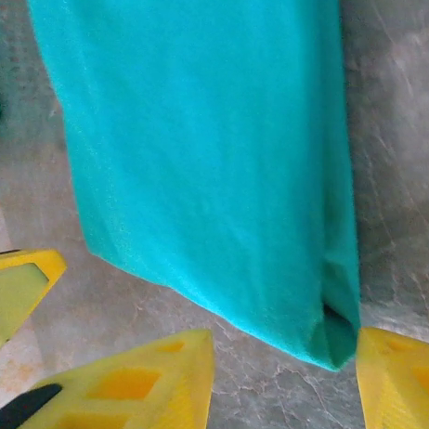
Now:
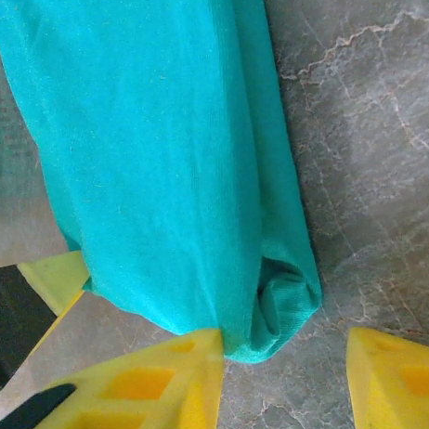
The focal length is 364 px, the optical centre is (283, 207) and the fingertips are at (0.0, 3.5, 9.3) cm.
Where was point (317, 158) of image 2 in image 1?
[368, 148]
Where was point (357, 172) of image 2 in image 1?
[409, 168]
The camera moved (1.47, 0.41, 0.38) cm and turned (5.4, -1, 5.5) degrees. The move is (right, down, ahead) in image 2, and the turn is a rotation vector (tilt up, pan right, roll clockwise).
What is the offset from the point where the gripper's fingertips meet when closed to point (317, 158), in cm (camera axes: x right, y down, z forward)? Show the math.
In image 1: (368, 148)
Lens distortion: small
Corrected for the turn = (368, 148) rotated by (-5.4, 1, -5.5) degrees = (369, 174)
Disparity in x = 369 - 317 = 52 px
Pixels from centre = 369 - 283 = 86 px
Depth = (focal length * move right - pixels from centre * move ahead) / disparity = (364 * 1.47 - 86 * 0.38) / 52 = (535.08 - 32.68) / 52 = 502.4 / 52 = 9.7 cm
Right of the camera = (x - centre x) * depth / focal length = (317 - 283) * 9.7 / 364 = 0.9 cm
Down from the camera = (y - centre y) * depth / focal length = (158 - 207) * 9.7 / 364 = -1.3 cm
From the fingertips = (right, down, depth) - fingertips = (0.9, -1.3, 9.7) - (0.0, 3.5, 9.3) = (0.9, -4.8, 0.4) cm
Would closing now pinch that exact spot? no
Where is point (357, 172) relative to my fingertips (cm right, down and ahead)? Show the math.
In image 1: (409, 168)
Lens distortion: small
Corrected for the turn = (409, 168) rotated by (-5.4, 1, -5.5) degrees = (413, 190)
Disparity in x = 413 - 357 = 56 px
Pixels from centre = 413 - 283 = 130 px
Depth = (focal length * move right - pixels from centre * move ahead) / disparity = (364 * 1.47 - 130 * 0.38) / 56 = (535.08 - 49.4) / 56 = 485.68 / 56 = 8.7 cm
Right of the camera = (x - centre x) * depth / focal length = (357 - 283) * 8.7 / 364 = 1.8 cm
Down from the camera = (y - centre y) * depth / focal length = (172 - 207) * 8.7 / 364 = -0.8 cm
From the fingertips = (right, down, depth) - fingertips = (1.8, -0.8, 8.7) - (0.0, 3.5, 9.3) = (1.8, -4.3, -0.6) cm
Would closing now pinch that exact spot? no
